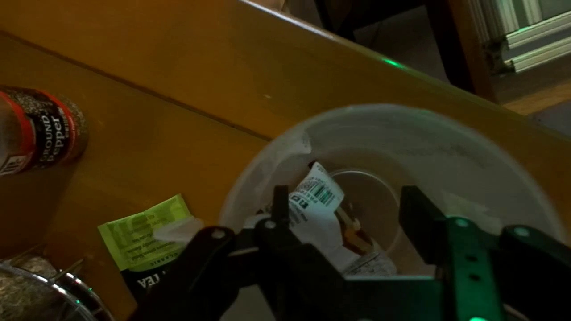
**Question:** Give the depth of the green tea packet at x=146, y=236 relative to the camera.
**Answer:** ~240 millimeters

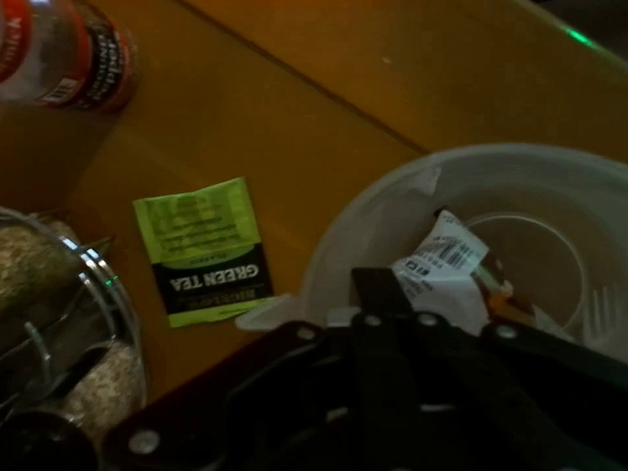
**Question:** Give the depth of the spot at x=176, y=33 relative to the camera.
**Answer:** ~249 millimeters

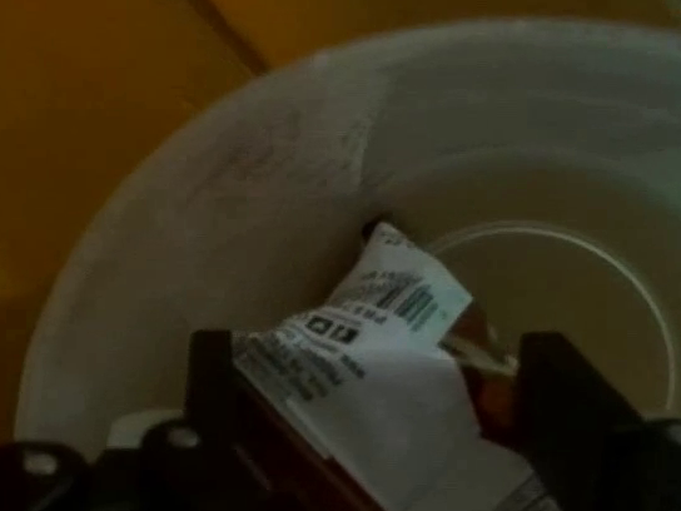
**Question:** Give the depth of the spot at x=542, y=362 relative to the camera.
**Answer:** ~163 millimeters

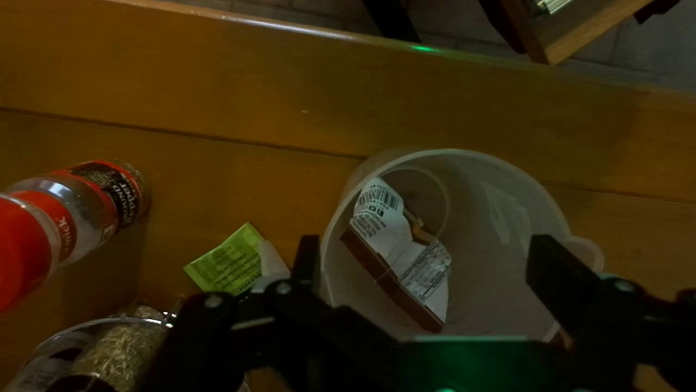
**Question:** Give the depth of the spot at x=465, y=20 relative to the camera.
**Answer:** ~1116 millimeters

